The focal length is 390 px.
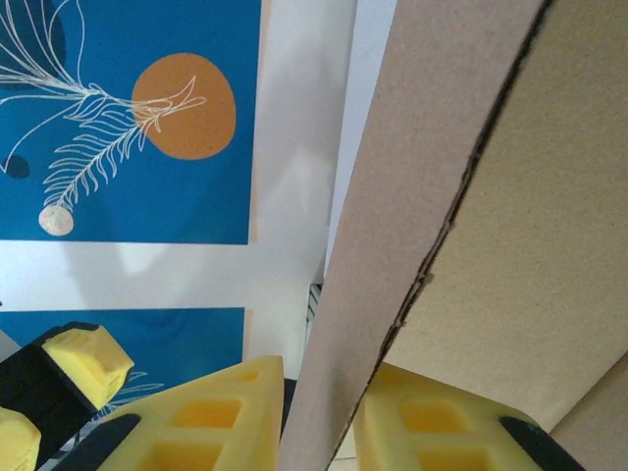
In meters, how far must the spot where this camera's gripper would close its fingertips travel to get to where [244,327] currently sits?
0.67

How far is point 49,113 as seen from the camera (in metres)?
0.56

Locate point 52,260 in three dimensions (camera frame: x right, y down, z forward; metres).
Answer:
(-0.416, 0.040, 0.612)

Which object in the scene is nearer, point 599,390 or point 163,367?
point 599,390

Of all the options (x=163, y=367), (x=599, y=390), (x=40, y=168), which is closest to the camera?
(x=599, y=390)

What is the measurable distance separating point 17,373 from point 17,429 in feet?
0.24

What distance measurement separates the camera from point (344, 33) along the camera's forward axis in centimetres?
62.9

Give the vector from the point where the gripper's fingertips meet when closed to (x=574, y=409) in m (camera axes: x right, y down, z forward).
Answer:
(0.144, 0.063, 0.117)

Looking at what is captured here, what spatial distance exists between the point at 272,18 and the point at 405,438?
2.168 feet

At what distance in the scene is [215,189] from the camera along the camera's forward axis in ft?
2.12

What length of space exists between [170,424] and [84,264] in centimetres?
66.2

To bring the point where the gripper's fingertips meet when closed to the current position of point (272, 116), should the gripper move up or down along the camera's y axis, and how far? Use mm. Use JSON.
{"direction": "up", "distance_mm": 232}

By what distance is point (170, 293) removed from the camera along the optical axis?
675mm

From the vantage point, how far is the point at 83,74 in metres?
0.56

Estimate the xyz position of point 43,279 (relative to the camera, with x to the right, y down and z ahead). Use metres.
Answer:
(-0.432, 0.070, 0.615)

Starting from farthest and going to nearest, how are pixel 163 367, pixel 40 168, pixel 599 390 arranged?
pixel 163 367, pixel 40 168, pixel 599 390

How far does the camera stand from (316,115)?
65.5 cm

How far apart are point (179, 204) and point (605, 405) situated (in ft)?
1.95

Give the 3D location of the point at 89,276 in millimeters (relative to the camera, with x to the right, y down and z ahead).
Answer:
(-367, 67, 633)

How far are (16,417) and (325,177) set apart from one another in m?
0.56

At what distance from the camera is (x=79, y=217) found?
1.986 ft

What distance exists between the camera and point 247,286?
0.71 m

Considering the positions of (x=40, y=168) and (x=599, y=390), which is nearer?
(x=599, y=390)

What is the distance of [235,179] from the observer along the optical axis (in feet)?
2.14

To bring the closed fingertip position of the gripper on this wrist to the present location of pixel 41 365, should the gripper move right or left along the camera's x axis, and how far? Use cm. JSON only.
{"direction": "left", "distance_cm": 17.6}

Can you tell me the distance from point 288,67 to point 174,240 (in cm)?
34.5

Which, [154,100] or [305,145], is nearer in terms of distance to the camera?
[154,100]
